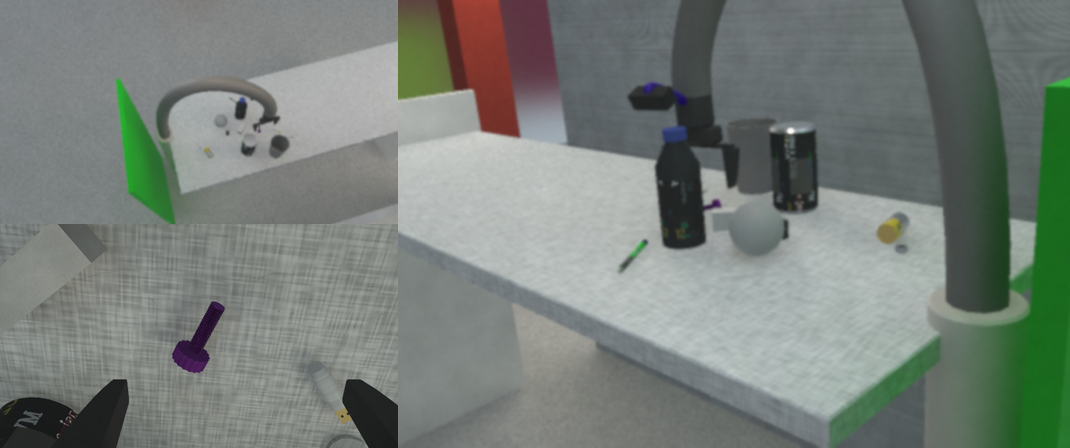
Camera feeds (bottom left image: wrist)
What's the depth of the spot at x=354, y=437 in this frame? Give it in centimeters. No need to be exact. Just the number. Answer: 22
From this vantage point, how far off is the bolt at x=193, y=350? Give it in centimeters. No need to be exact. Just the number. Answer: 18
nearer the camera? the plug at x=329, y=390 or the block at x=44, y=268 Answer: block
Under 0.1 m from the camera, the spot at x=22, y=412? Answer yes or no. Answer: no
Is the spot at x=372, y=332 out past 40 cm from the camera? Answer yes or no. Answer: no
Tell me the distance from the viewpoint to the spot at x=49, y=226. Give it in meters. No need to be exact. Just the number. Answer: 0.14
